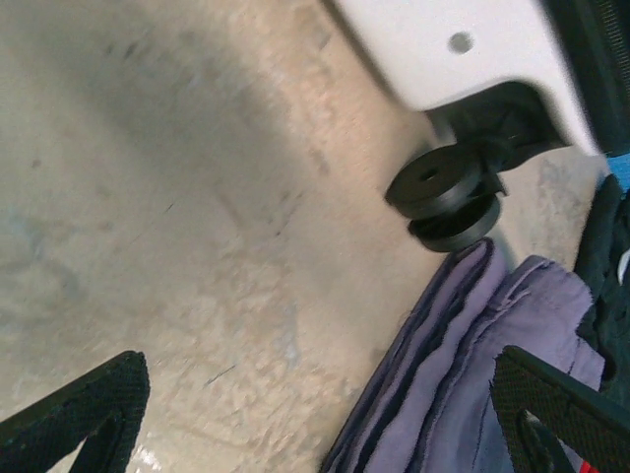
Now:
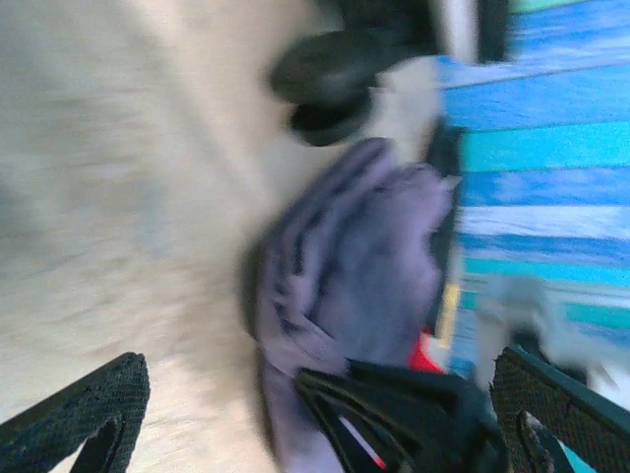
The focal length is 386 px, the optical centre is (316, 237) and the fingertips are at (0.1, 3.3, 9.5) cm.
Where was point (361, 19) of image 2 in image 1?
[468, 131]
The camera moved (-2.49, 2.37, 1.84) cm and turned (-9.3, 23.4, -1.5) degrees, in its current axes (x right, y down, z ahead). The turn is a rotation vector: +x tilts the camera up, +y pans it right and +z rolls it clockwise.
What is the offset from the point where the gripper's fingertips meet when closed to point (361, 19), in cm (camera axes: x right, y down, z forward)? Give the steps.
Same point in image 1: (468, 131)
Lens distortion: small
With the camera's turn undone = (468, 131) rotated by (9.3, -23.4, 1.5) degrees = (310, 72)
Parallax in y = 72 - 19 = 53 px
Pixels from centre = 72 - 237 = -165 px
Depth = (focal length × move down - pixels from centre × move ahead) / parallax = (386 × 2.37 - (-165) × 1.84) / 53 = (914.82 - (-303.6)) / 53 = 1218.42 / 53 = 23.0 cm
Right of the camera = (x - centre x) × depth / focal length = (361 - 316) × 23.0 / 386 = 2.7 cm
Down from the camera = (y - centre y) × depth / focal length = (19 - 237) × 23.0 / 386 = -13.0 cm
Offset = (right, down, depth) - fingertips = (2.7, -13.0, 23.0) - (0.1, 3.3, 9.5) = (2.6, -16.3, 13.5) cm
Between the fingers? no
